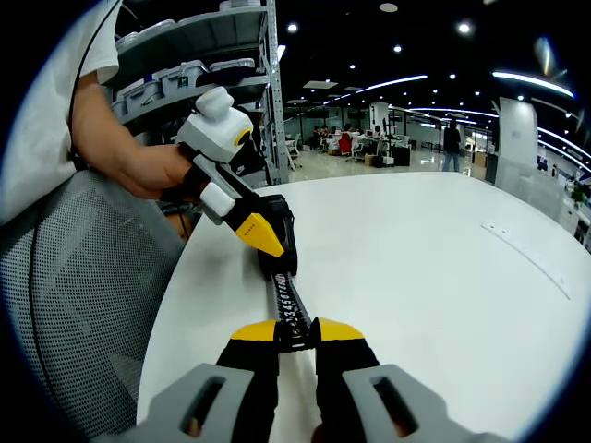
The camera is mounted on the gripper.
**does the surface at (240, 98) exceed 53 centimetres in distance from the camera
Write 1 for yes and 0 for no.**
1

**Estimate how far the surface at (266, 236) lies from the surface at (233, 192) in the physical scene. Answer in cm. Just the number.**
5.5

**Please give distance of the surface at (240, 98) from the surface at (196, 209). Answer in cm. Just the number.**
93.6

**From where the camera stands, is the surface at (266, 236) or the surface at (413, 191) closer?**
surface at (266, 236)

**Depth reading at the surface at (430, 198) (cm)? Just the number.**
42.7

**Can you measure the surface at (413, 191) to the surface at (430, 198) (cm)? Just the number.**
6.4

